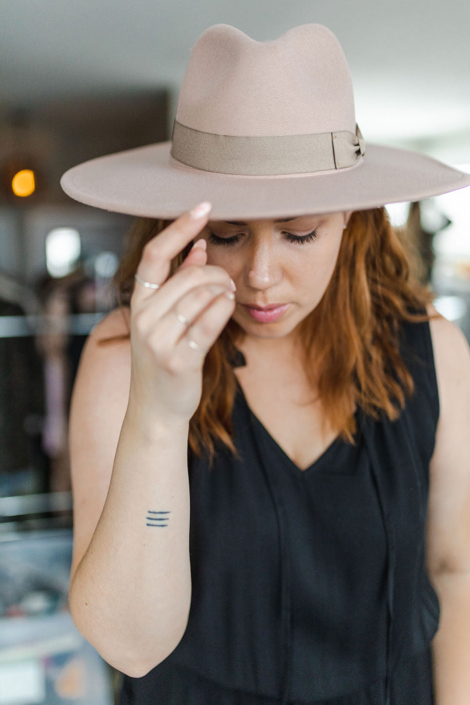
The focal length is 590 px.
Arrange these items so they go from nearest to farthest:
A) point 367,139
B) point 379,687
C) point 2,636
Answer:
1. point 379,687
2. point 2,636
3. point 367,139

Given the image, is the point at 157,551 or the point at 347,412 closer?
the point at 157,551

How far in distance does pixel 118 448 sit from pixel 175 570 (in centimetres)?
13

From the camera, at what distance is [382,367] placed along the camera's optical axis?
83 centimetres

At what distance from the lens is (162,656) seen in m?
0.61

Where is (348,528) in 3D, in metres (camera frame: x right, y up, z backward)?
(0.14, -0.22, -0.74)

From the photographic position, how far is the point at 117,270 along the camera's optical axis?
0.84m

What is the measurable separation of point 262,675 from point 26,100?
200cm

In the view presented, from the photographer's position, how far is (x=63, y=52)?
1.47 meters

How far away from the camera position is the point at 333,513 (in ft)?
2.42

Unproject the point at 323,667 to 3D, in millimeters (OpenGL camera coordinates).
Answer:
(108, -384, -730)

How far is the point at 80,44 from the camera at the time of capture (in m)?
1.39

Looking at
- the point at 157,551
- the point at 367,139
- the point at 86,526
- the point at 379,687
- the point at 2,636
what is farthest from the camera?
the point at 367,139

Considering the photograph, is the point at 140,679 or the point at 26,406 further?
the point at 26,406

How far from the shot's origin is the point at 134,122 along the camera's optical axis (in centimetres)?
239

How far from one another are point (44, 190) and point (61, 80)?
4.63ft

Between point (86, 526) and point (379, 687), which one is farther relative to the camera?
point (379, 687)

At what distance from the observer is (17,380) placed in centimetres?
249

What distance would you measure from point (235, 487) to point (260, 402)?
12 cm

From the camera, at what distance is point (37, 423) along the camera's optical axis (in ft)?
8.25

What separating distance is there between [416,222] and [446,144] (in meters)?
0.37

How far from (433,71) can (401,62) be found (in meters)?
0.08

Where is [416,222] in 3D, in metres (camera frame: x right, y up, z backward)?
(0.49, 0.35, -1.60)
